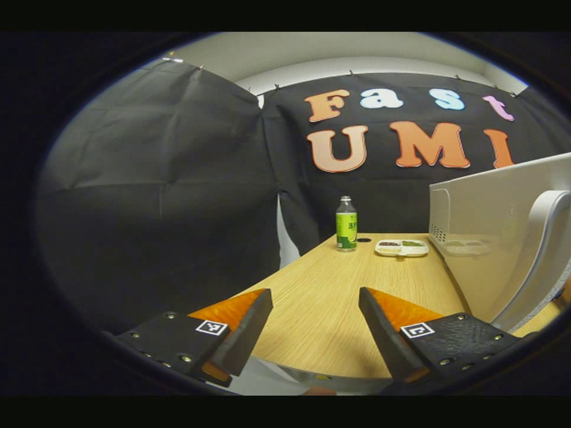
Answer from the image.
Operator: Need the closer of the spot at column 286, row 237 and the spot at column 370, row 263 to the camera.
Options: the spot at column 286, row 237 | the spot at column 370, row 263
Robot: the spot at column 370, row 263
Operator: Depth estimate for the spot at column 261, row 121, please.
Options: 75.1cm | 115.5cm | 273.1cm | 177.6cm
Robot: 115.5cm
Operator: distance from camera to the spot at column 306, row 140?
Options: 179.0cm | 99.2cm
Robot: 99.2cm
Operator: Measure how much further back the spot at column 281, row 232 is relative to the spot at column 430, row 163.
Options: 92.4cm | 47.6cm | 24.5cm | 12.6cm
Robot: 47.6cm
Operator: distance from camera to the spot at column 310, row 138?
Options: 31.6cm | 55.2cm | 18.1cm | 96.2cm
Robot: 96.2cm
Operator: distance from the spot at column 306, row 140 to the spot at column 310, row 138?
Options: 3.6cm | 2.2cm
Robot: 3.6cm
